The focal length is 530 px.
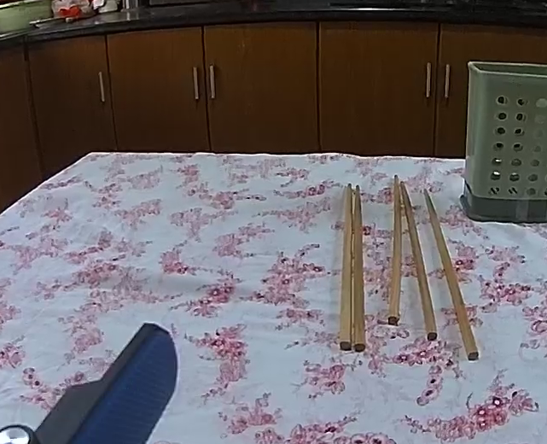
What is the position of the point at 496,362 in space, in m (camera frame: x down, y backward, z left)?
(0.089, -0.295, -0.134)

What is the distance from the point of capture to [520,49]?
1.435m

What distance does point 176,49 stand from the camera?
167.7cm

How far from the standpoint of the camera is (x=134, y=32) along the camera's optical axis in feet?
5.521

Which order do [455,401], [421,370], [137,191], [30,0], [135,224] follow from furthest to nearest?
[30,0], [137,191], [135,224], [421,370], [455,401]

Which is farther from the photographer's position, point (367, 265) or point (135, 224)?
point (135, 224)

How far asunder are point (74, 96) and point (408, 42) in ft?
3.985

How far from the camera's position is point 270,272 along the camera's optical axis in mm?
417

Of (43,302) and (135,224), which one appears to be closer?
(43,302)

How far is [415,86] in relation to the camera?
156.5 cm

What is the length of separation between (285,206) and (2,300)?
0.291 metres

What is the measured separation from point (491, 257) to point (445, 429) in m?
0.197

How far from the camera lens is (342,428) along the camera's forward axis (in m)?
0.267

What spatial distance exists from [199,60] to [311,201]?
1.276 metres

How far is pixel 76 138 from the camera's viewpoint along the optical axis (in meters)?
1.907

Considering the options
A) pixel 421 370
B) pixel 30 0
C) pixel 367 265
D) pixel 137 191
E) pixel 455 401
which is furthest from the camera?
pixel 30 0

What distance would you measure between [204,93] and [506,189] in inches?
55.40

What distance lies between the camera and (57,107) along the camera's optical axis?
186.9cm

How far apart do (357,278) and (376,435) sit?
154 mm

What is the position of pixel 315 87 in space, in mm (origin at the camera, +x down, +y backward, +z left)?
(-428, -1636, -126)

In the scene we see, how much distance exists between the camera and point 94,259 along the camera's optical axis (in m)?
0.450

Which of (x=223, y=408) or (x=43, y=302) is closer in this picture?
(x=223, y=408)

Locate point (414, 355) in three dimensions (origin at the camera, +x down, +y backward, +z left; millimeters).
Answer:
(85, -313, -85)
